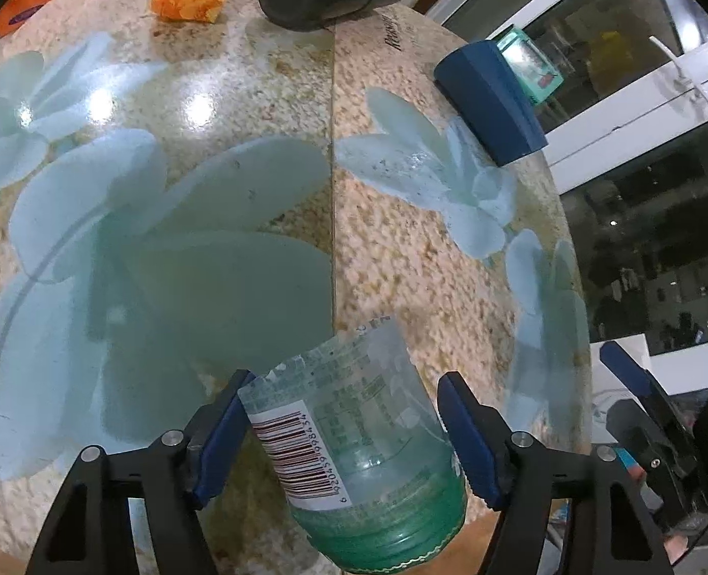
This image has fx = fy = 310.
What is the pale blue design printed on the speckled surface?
It is a pattern of large flowers.
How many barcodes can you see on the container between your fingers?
One
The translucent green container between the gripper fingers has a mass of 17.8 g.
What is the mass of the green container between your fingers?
17.8 g
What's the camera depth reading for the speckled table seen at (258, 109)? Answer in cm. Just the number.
15.4
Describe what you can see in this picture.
A gripper with dark fingers is around a translucent green container with a barcode label, above a speckled table decorated with pale blue flowers, with a dark blue object near the table's far edge.
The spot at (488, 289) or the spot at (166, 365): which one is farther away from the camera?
spot at (488, 289)
